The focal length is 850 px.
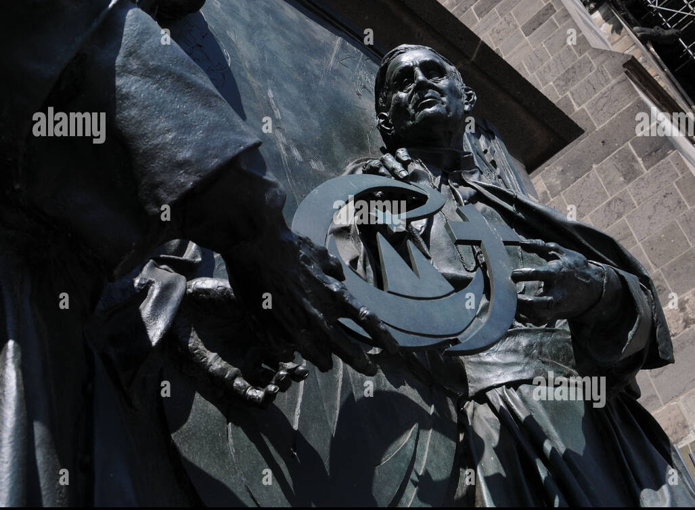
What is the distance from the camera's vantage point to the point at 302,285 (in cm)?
186

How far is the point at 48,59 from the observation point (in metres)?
1.62

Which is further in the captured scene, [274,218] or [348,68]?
[348,68]

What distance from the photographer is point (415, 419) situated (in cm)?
279

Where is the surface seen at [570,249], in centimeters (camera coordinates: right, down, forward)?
(86, -2, 323)

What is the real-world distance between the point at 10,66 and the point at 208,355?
0.88 meters

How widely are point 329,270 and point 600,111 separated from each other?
21.6ft

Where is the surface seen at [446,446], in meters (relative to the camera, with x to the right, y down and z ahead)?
(0.33, 0.64, 2.82)

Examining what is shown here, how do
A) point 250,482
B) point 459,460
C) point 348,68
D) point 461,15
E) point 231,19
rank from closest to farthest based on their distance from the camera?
1. point 250,482
2. point 459,460
3. point 231,19
4. point 348,68
5. point 461,15

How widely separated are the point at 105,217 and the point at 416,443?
55.4 inches

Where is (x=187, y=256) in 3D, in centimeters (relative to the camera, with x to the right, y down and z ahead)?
(-45, 0, 239)

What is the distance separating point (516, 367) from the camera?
3.07 m

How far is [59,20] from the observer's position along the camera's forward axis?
1648 mm

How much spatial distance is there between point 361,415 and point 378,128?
179 centimetres

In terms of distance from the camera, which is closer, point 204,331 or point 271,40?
point 204,331

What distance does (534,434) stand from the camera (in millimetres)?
2820

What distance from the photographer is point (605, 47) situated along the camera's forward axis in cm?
858

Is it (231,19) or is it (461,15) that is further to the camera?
(461,15)

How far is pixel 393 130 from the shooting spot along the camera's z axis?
3939 millimetres

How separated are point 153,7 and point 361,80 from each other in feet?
6.20

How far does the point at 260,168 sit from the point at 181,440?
2.36 ft

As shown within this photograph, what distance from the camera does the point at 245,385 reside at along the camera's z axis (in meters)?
2.17

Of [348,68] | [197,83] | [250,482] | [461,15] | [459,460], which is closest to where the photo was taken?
[197,83]
